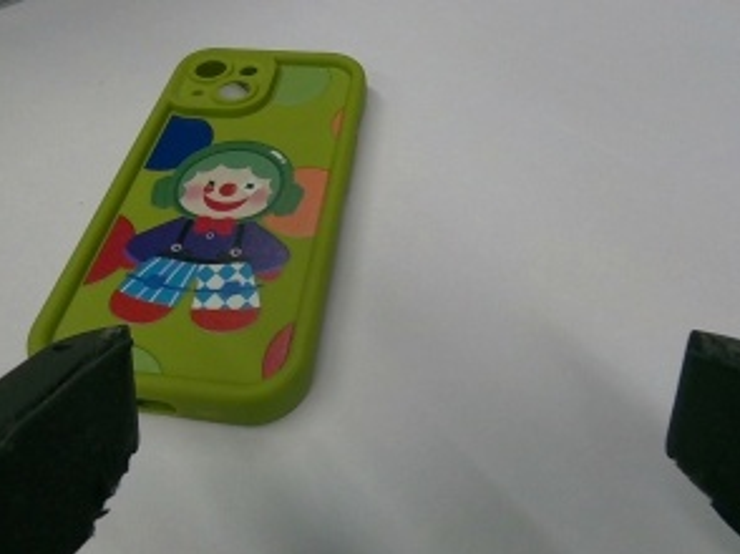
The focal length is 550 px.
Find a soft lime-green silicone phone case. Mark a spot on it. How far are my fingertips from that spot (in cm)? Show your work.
Where the fingertips would meet: at (390, 334), depth ~ 11.2 cm
Soft lime-green silicone phone case: at (200, 265), depth ~ 15.7 cm
Forward = object depth - fingertip depth = 15.7 - 11.2 = 4.5 cm
Right of the fingertips ~ -5.1 cm
Down from the fingertips ~ -1.7 cm
Total distance = sqrt(forward**2 + right**2 + down**2) = sqrt(4.5**2 + (-5.1)**2 + (-1.7)**2) = 7.0 cm
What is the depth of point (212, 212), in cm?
17.0
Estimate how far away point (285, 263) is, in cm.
15.7
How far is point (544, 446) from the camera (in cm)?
13.3
